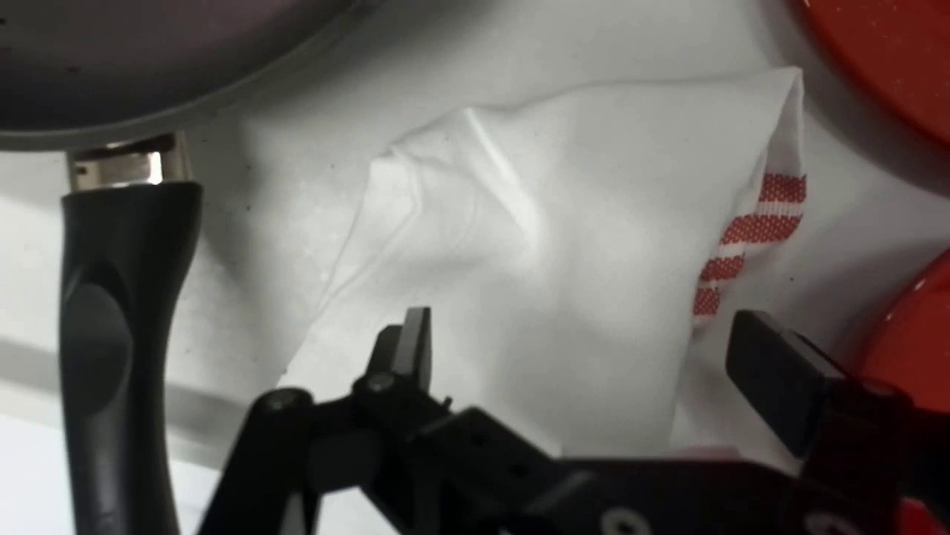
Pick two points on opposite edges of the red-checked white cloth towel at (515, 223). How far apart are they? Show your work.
Real size: about 14.7 cm
Edges: (367, 189), (737, 274)
Size in pixels = sqrt((737 - 367)^2 + (274 - 189)^2) = 380 px
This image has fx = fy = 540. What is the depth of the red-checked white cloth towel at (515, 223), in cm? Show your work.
Depth = focal length * real size / size in pixels = 540 * 14.7 / 380 = 20.9 cm
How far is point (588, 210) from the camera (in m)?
0.202
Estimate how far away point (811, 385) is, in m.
0.126
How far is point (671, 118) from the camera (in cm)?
20.2
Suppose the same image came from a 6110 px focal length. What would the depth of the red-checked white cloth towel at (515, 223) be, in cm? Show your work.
Depth = focal length * real size / size in pixels = 6110 * 14.7 / 380 = 236.4 cm
